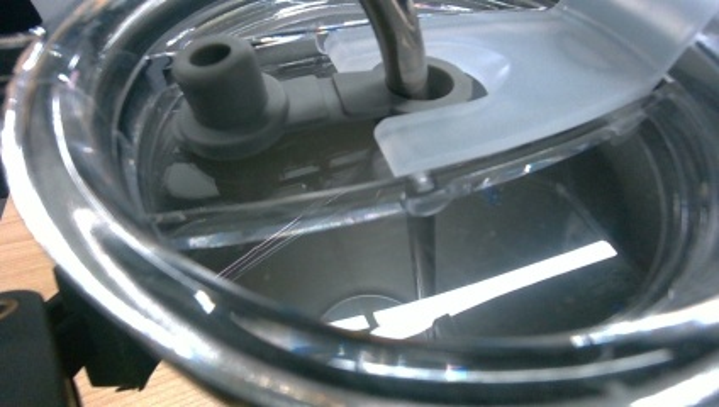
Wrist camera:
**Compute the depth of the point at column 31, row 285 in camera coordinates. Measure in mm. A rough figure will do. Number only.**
214

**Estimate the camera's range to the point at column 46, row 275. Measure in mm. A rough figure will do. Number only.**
217

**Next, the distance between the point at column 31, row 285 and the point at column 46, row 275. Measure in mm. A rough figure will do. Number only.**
9

